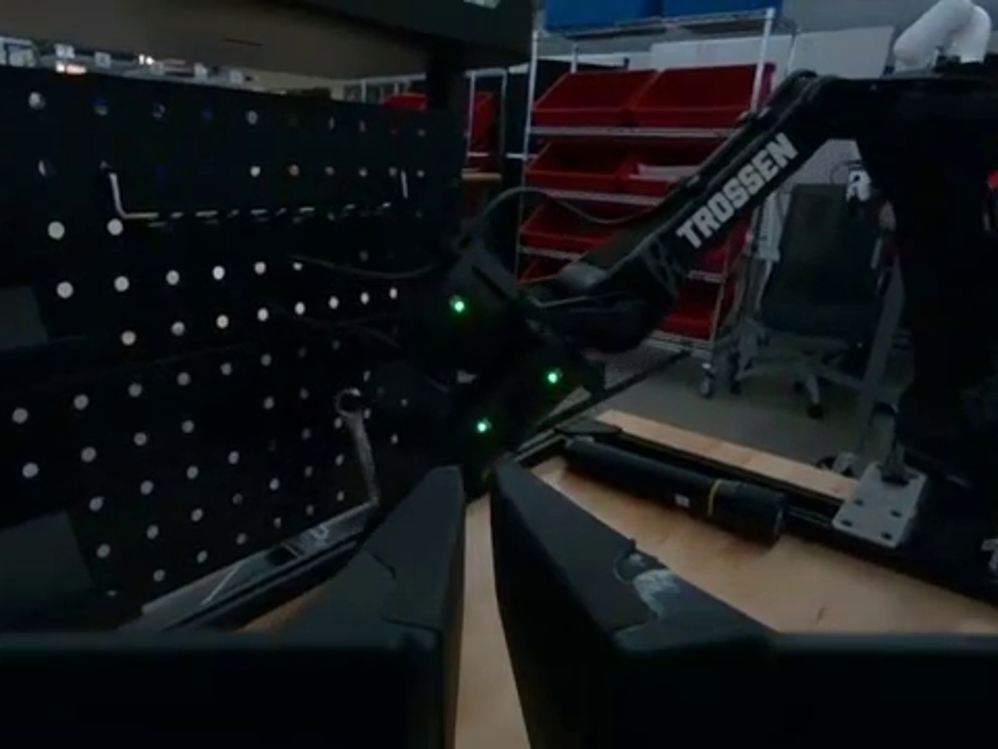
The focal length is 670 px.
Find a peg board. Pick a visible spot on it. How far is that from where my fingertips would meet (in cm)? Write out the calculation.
Where the fingertips would meet: pixel (480, 498), depth: about 11.0 cm
Peg board: pixel (115, 354), depth: about 39.5 cm
Forward = object depth - fingertip depth = 39.5 - 11.0 = 28.5 cm
Right of the fingertips: about -18.9 cm
Down from the fingertips: about -3.5 cm
Total distance = sqrt(forward^2 + right^2 + down^2) = sqrt(28.5^2 + (-18.9)^2 + (-3.5)^2) = 34.4 cm
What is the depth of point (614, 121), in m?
3.50
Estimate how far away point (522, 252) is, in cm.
396.6
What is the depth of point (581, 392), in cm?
47.6
